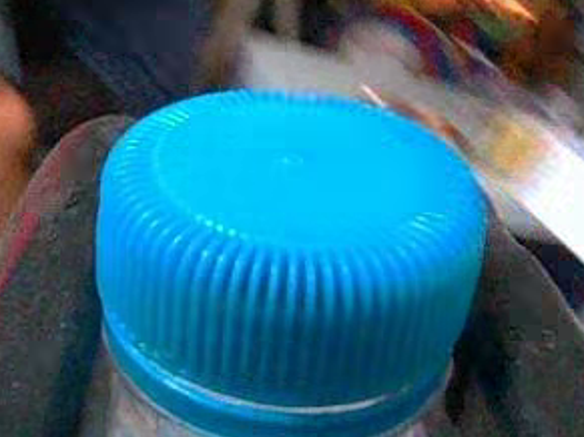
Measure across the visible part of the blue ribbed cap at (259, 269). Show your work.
Physical size ≈ 2.9 cm
Edge pixels: (98, 258), (474, 285)
Size in pixels = sqrt((474 - 98)^2 + (285 - 258)^2) = 377 px
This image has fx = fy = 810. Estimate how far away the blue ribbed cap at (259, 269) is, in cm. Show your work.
Depth = focal length * physical size / size in pixels = 810 * 2.9 / 377 = 6.2 cm
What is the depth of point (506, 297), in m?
0.072
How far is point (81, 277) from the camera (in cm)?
6.9
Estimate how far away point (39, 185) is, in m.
0.080
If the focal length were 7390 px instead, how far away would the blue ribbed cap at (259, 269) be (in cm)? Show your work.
Depth = focal length * physical size / size in pixels = 7390 * 2.9 / 377 = 56.8 cm
